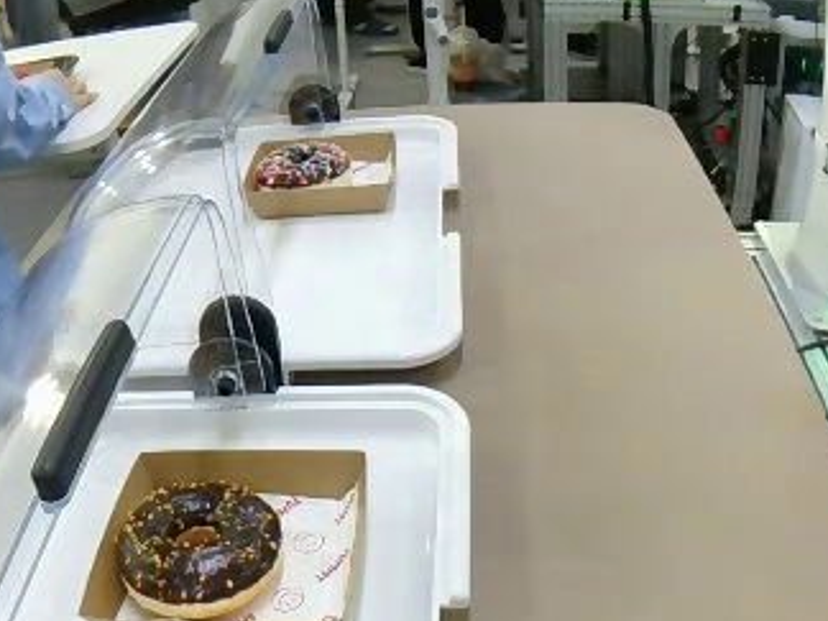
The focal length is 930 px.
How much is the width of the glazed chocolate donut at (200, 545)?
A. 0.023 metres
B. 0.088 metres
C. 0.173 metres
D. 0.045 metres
B.
